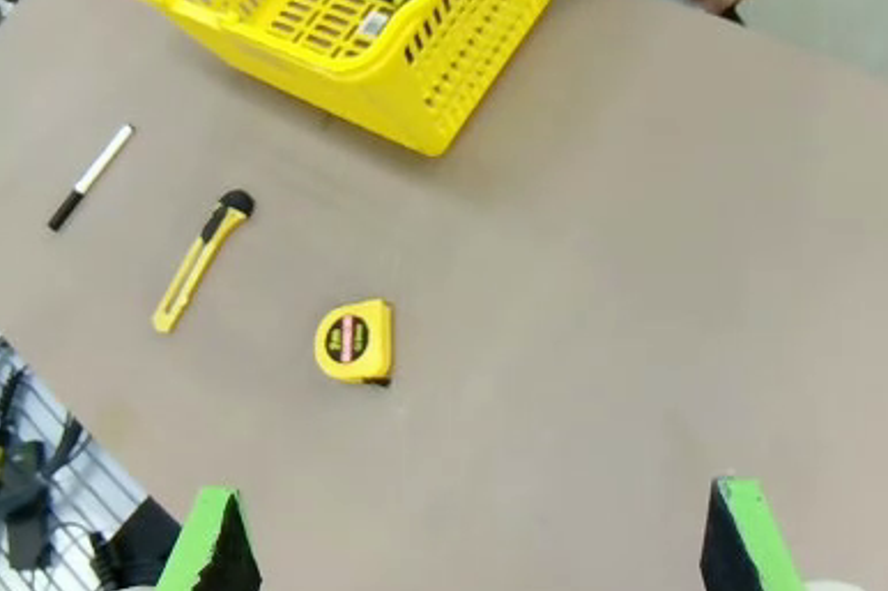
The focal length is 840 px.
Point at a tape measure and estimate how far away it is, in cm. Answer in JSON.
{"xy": [355, 334], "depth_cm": 62.6}
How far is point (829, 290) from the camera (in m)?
0.57
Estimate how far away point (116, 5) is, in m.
0.91
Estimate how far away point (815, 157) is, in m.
0.61
